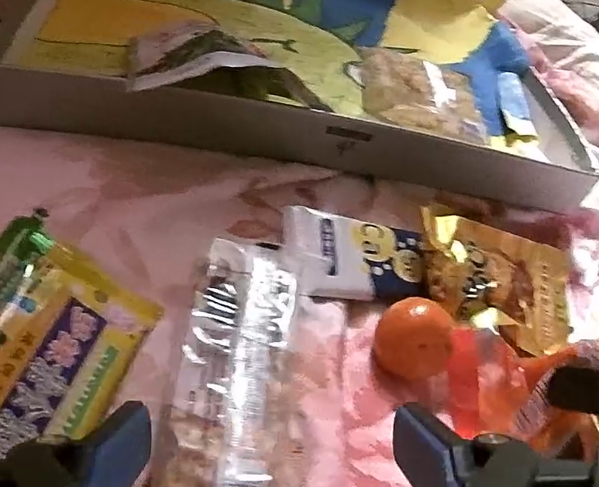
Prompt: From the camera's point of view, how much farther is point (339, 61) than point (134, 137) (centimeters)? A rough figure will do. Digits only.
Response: 12

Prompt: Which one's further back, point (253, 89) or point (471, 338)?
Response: point (253, 89)

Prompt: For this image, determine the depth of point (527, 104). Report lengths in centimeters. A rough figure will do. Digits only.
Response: 40

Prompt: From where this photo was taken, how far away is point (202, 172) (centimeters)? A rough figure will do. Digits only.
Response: 27

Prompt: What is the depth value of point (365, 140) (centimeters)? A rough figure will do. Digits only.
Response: 28

